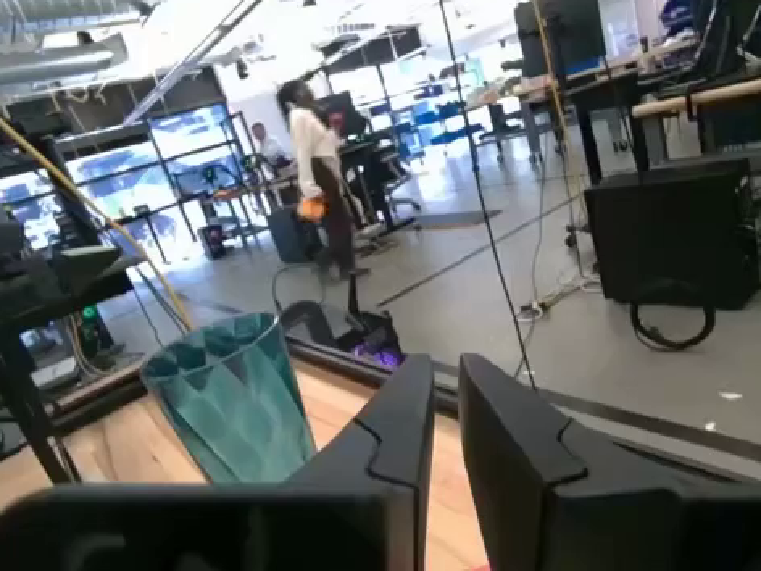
What direction, left or right, puts the gripper in line with the teal tumbler at (218, 376)?
Answer: Looks like left.
What is the projected distance from the fingertips to the teal tumbler at (218, 376) along the approach direction (centimetres)? Roughly is fine.
Answer: 17 cm or so.
Does the hand have to go higher or lower in its camera image to point at the teal tumbler at (218, 376)?
Answer: Down, toward the teal tumbler at (218, 376).
